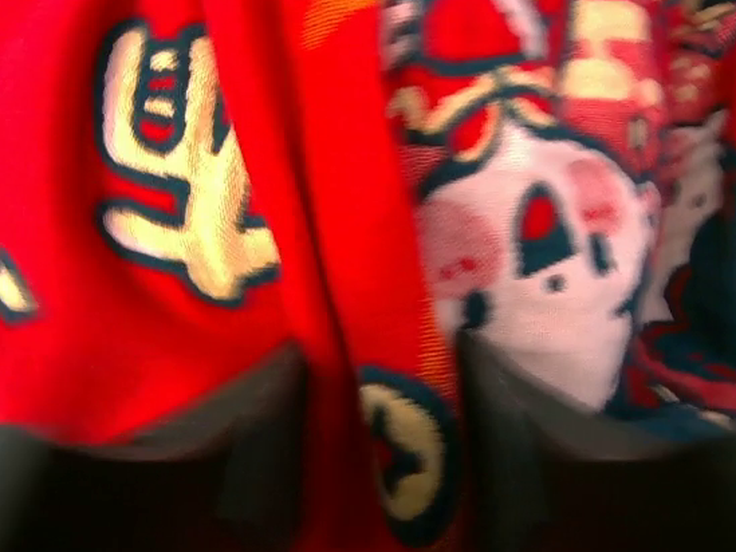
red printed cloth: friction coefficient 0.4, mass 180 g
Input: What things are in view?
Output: Red printed cloth, dark gripper fingers
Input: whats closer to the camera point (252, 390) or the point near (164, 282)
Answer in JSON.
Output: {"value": "point (252, 390)"}
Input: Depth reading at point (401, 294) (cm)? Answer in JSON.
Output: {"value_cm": 11.0}
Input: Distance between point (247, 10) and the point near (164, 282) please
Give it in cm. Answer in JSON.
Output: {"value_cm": 7.3}
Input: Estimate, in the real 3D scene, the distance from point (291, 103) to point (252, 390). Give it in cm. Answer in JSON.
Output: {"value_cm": 6.6}
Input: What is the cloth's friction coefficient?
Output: The cloth's friction coefficient is 0.4.
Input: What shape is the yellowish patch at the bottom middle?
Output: It is roughly oval with a dark outline.
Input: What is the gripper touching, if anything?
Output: The gripper appears to be touching red printed fabric.
